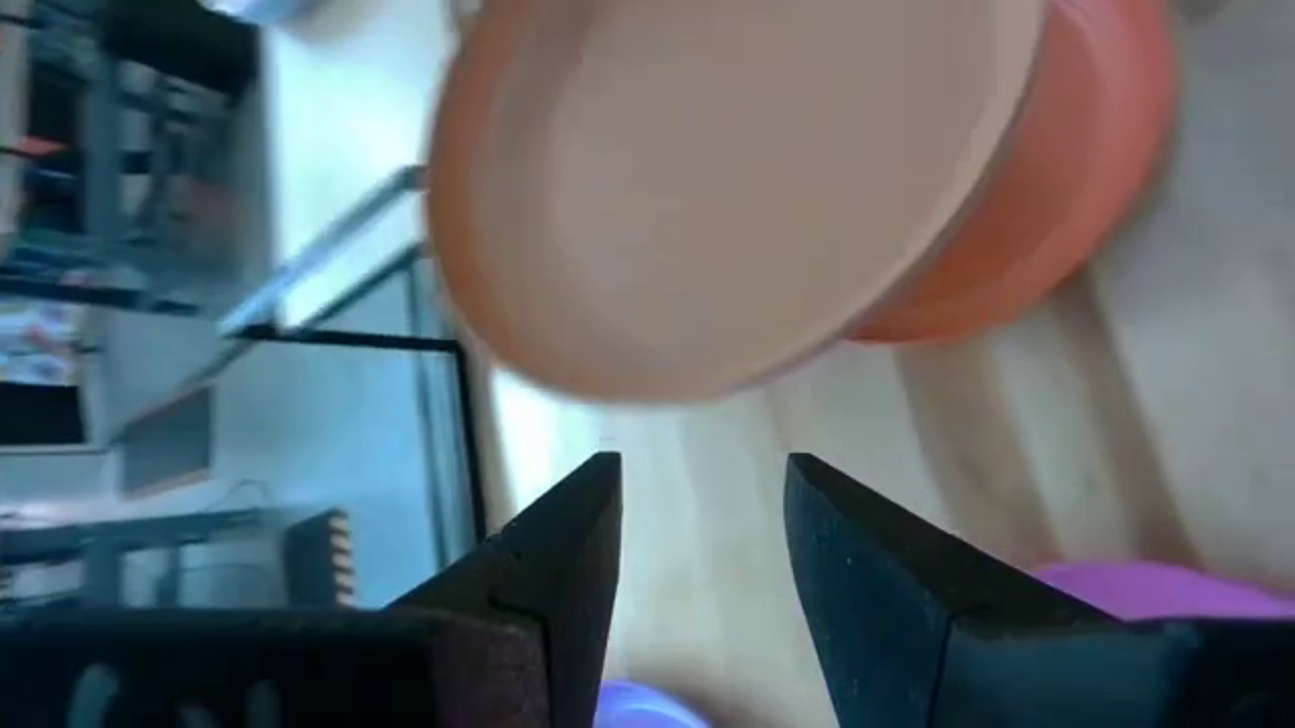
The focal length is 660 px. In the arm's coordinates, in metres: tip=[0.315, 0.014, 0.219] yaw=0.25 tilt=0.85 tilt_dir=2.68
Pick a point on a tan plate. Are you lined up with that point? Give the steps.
Tan plate: at (713, 158)
Where the gripper would land, going straight down: (1023, 479)
Offset right in the picture ~ -0.039 m
Offset up in the picture ~ 0.094 m
Picture right, in the arm's axes = (cos(yaw), sin(yaw)) = (cos(0.25), sin(0.25)) = (0.969, 0.247)
Picture up, in the arm's axes = (-sin(yaw), cos(yaw)) = (-0.247, 0.969)
Move = offset right * picture right + offset up * picture up = -0.039 * (0.969, 0.247) + 0.094 * (-0.247, 0.969) = (-0.061, 0.081) m
Goal = tip + move = (0.315, 0.014) + (-0.061, 0.081) = (0.254, 0.095) m
Length of the move = sqrt((-0.061)**2 + 0.081**2) = 0.101 m
Lined up (within 0.02 m)? 0.101 >= 0.02, so no
